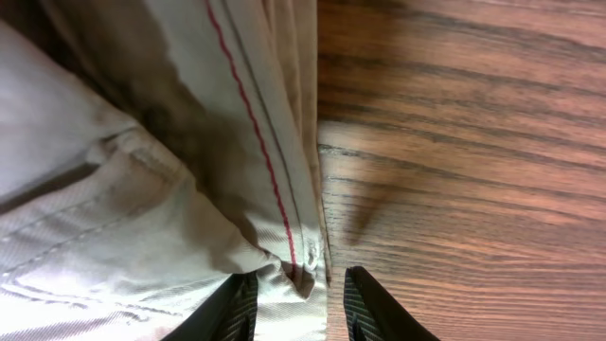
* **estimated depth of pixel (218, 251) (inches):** 3.3
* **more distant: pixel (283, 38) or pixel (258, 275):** pixel (258, 275)
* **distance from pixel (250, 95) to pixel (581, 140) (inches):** 3.2
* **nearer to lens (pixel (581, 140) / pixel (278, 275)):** pixel (581, 140)
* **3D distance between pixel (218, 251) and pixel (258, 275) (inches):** 0.8
